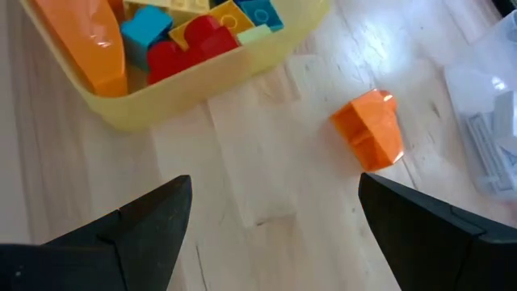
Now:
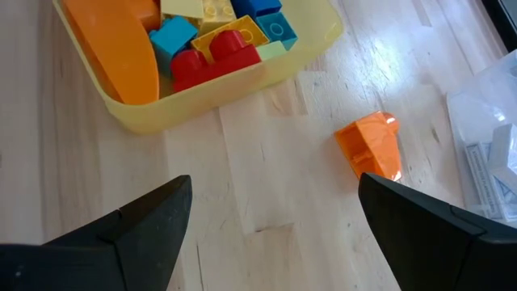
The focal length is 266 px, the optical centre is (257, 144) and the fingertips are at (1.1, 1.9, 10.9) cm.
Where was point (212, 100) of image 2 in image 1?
[196, 91]
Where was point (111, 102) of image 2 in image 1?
[89, 97]
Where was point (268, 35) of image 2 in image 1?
[253, 20]
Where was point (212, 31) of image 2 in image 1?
[188, 19]
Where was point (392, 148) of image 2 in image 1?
[392, 127]
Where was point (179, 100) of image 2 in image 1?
[159, 91]
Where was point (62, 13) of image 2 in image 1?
[30, 9]
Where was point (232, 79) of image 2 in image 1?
[213, 66]
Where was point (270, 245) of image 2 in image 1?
[272, 238]
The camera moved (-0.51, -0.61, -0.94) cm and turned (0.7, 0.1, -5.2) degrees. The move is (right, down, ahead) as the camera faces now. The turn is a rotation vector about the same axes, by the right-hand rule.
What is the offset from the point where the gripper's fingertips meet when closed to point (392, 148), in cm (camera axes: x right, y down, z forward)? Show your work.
In image 1: (392, 127)
Lens distortion: small
Corrected for the turn = (392, 127) rotated by (-0.7, -0.1, 5.2) degrees = (392, 143)
Shift in y = 143 − 148 = -5 px, too small to triangulate
Depth ≈ 23.7 cm
Right of the camera = (x − centre x) × depth ÷ focal length = (392 − 257) × 23.7 ÷ 266 = 12.0 cm
Down from the camera = (y − centre y) × depth ÷ focal length = (148 − 144) × 23.7 ÷ 266 = 0.4 cm
Offset = (right, down, depth) − fingertips = (12.0, 0.4, 23.7) − (1.1, 1.9, 10.9) = (10.9, -1.5, 12.8) cm
Would closing now pinch that exact spot? no
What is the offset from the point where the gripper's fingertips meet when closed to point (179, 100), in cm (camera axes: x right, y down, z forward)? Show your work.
In image 1: (159, 91)
Lens distortion: small
Corrected for the turn = (159, 91) rotated by (-0.7, -0.1, 5.2) degrees = (164, 86)
Shift in x = 164 − 179 = -15 px
Pixels from centre = 164 − 257 = -93 px
Depth = (focal length × move right − pixels from centre × move ahead) ÷ shift = (266 × (-0.51) − (-93) × (-0.94)) ÷ (-15) = (-135.66 − 87.42) ÷ (-15) = -223.08 ÷ (-15) = 14.9 cm
Right of the camera = (x − centre x) × depth ÷ focal length = (179 − 257) × 14.9 ÷ 266 = -4.4 cm
Down from the camera = (y − centre y) × depth ÷ focal length = (100 − 144) × 14.9 ÷ 266 = -2.5 cm
Offset = (right, down, depth) − fingertips = (-4.4, -2.5, 14.9) − (1.1, 1.9, 10.9) = (-5.5, -4.4, 4.0) cm
Would closing now pinch that exact spot? no
